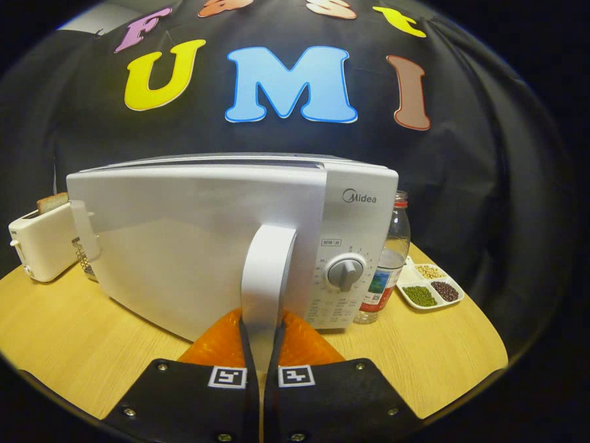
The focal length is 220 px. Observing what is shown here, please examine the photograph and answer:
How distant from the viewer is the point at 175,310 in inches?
6.59

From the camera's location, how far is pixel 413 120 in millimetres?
473

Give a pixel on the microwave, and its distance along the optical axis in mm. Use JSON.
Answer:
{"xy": [229, 237], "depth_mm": 120}

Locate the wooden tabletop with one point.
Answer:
[66,342]

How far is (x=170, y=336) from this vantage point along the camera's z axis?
8.19 inches

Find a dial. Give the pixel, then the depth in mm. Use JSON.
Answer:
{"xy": [346, 274], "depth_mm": 191}

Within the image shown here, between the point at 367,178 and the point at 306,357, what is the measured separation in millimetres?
148

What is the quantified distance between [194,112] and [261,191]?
1.818 feet

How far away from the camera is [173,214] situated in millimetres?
122

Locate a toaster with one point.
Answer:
(43, 241)

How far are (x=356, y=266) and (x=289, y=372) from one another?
0.478 feet

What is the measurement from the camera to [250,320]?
0.106 metres

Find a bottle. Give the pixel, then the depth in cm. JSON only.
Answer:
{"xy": [390, 263], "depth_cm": 23.1}

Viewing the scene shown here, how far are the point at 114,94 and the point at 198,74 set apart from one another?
345mm

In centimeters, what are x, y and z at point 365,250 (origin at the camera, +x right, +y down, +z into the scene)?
(6.7, 3.0, 19.4)

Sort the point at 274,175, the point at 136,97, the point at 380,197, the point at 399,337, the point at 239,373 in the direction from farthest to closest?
the point at 136,97 → the point at 399,337 → the point at 380,197 → the point at 274,175 → the point at 239,373

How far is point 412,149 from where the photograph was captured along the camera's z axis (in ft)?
1.660

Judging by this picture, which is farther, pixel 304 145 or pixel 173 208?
pixel 304 145

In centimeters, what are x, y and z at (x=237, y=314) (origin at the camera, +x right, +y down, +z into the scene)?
(-3.3, 6.5, 11.6)

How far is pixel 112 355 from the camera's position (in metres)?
0.141

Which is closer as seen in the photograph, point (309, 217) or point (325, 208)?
point (309, 217)

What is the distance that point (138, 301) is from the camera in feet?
0.618
